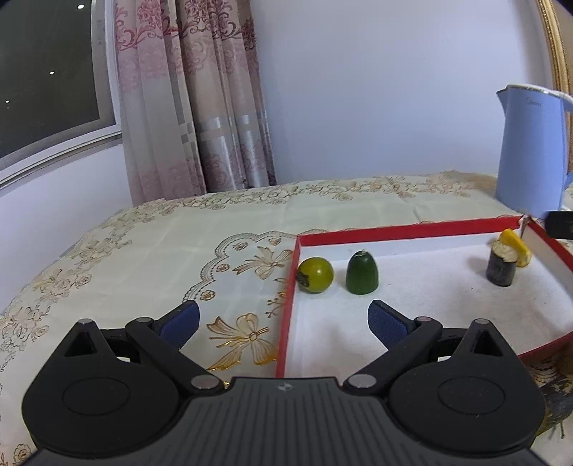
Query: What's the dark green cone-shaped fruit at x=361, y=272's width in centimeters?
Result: 3.0 centimetres.
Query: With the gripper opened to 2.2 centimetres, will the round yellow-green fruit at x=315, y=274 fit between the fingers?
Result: No.
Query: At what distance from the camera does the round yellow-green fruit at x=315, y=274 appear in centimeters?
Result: 24.6 centimetres.
